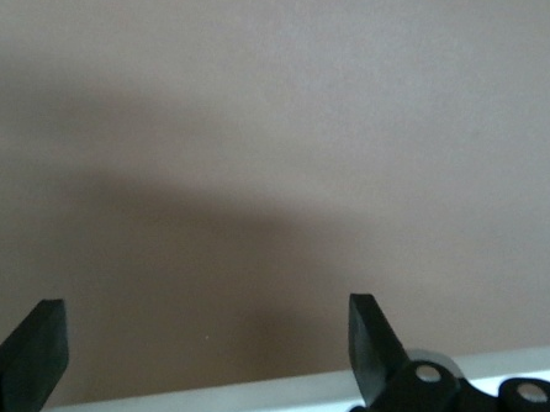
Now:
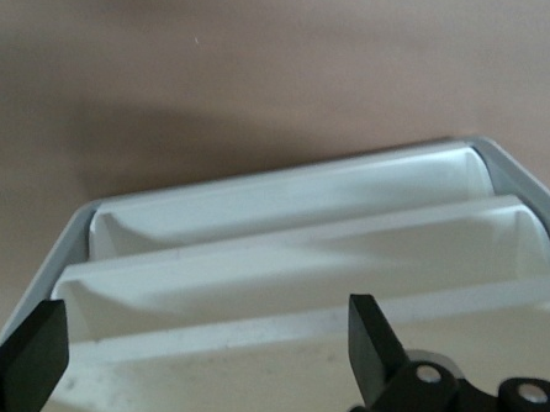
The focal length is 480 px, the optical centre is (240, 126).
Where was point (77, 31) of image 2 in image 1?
[100, 320]
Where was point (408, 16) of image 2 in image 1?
hidden
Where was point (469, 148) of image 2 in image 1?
out of view
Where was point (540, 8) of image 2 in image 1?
[470, 339]
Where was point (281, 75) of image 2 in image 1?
[269, 373]
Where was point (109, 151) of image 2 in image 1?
out of view
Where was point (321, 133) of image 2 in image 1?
out of view
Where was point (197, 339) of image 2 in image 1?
out of view
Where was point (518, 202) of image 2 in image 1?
out of view
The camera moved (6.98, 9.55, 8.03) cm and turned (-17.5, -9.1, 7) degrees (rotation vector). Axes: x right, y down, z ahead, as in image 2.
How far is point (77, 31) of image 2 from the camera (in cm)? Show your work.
In image 1: (100, 320)
Lens distortion: small
Corrected for the turn = (100, 320) rotated by (17.5, 9.1, -7) degrees = (201, 170)
Parallax in y = 170 - 31 = 139 px
Pixels from centre = 170 - 126 = 44 px
Depth = (focal length * move down - pixels from centre * move ahead) / parallax = (480 * 9.55 - 44 * 8.03) / 139 = (4584 - 353.32) / 139 = 4230.68 / 139 = 30.4 cm
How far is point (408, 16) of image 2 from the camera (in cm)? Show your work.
In image 1: hidden, so can't triangulate
Depth by eye ~ 28.5 cm
